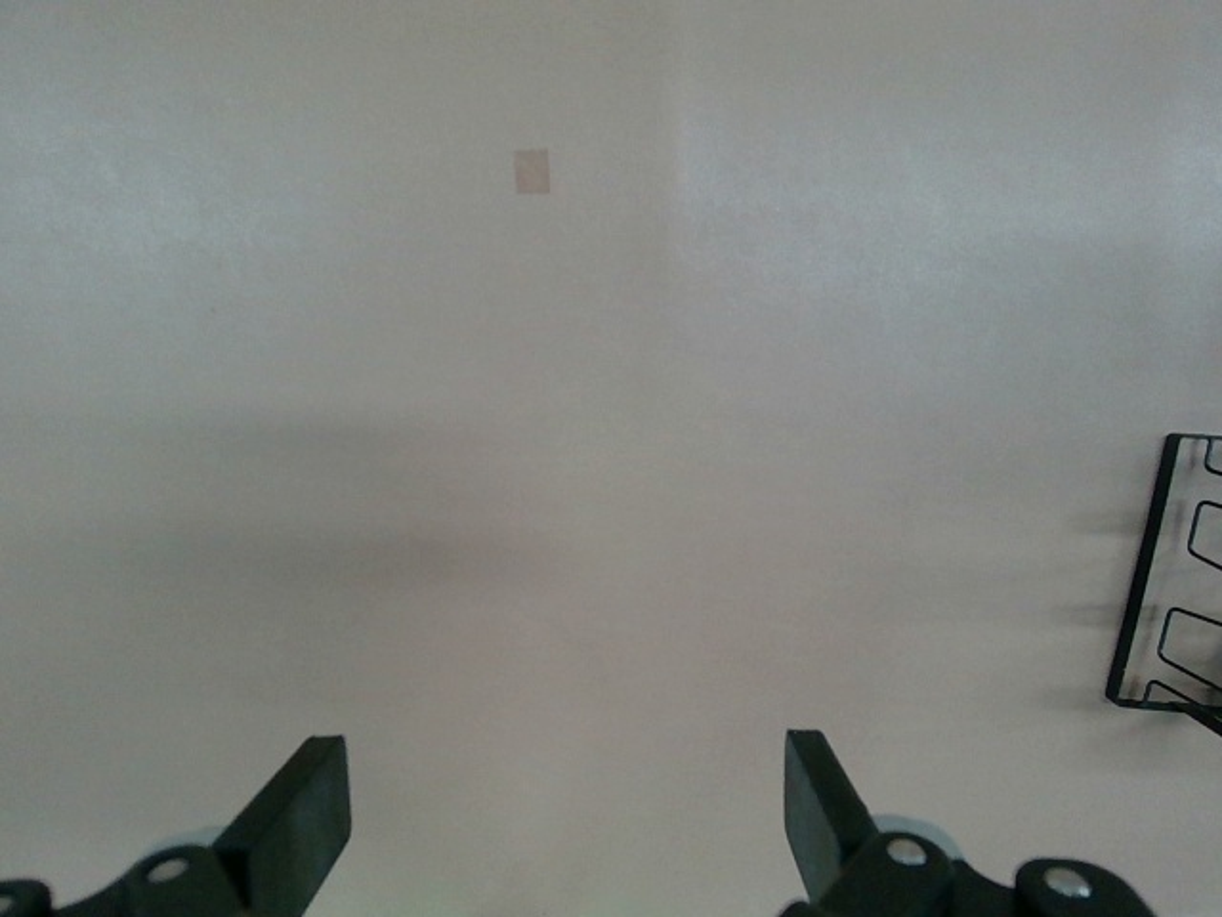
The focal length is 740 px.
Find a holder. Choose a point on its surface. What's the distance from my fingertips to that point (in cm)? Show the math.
Where the fingertips would meet: pixel (570, 746), depth ≈ 16.4 cm
Holder: pixel (1169, 583), depth ≈ 58.7 cm
Ahead = object depth − fingertip depth = 58.7 − 16.4 = 42.3 cm
Right of the fingertips ≈ 45.3 cm
Down from the fingertips ≈ 3.1 cm
Distance = √(ahead² + right² + down²) = √(42.3² + 45.3² + 3.1²) = 62.1 cm
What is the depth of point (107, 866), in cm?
62.6
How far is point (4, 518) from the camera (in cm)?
56.3
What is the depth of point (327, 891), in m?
0.635
